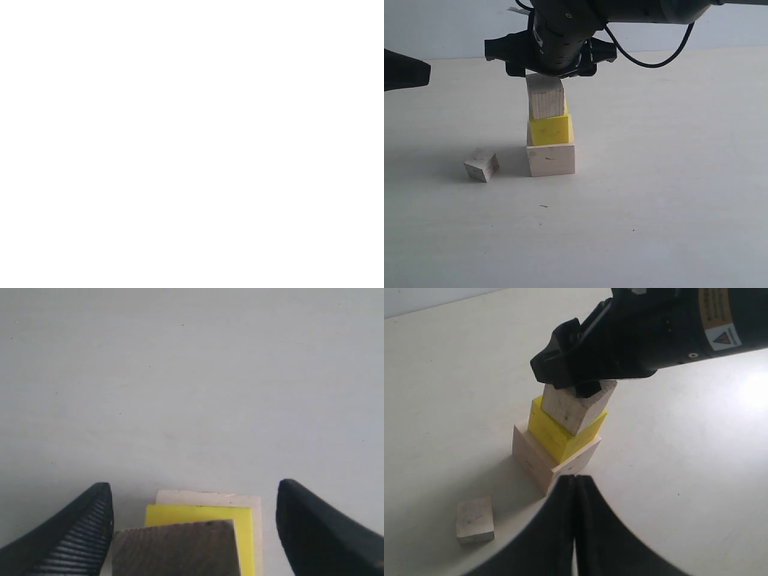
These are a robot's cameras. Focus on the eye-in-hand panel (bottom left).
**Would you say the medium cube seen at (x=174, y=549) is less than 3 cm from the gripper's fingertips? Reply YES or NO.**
YES

